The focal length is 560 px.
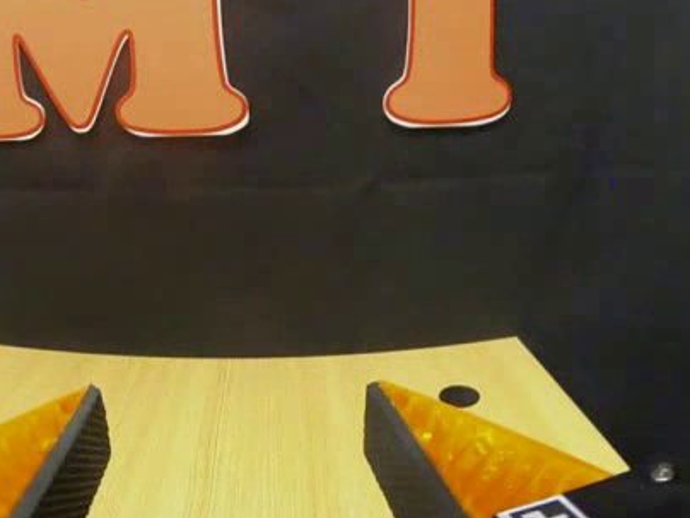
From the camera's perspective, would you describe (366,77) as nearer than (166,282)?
Yes

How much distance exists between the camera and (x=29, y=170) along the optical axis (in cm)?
58.6

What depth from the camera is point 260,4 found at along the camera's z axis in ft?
1.72

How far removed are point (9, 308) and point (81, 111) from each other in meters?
0.37

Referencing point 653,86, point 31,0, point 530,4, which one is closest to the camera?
point 31,0

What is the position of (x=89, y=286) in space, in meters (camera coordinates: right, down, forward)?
(-0.337, 0.052, 0.686)

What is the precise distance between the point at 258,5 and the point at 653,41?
0.53 metres

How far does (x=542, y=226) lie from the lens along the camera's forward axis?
72.2 centimetres

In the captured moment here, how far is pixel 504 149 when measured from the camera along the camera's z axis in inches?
25.92

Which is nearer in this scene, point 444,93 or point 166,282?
point 444,93

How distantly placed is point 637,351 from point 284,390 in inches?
23.11

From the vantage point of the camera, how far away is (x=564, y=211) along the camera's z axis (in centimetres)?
71.5

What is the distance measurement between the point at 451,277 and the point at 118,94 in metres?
0.50

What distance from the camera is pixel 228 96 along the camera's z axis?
0.57 meters

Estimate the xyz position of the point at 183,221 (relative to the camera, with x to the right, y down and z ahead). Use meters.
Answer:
(-0.195, -0.049, 0.649)

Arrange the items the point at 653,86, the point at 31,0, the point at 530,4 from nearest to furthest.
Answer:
the point at 31,0 < the point at 530,4 < the point at 653,86

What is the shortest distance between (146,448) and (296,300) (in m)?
0.29

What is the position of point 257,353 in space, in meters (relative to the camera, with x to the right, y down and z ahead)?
(-0.119, 0.154, 0.774)

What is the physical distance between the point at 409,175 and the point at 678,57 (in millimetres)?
442

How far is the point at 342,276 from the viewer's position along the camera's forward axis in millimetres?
720

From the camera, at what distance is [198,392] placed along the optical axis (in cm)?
69.0

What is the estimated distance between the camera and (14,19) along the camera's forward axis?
479 millimetres

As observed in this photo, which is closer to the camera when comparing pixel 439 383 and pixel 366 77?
pixel 366 77
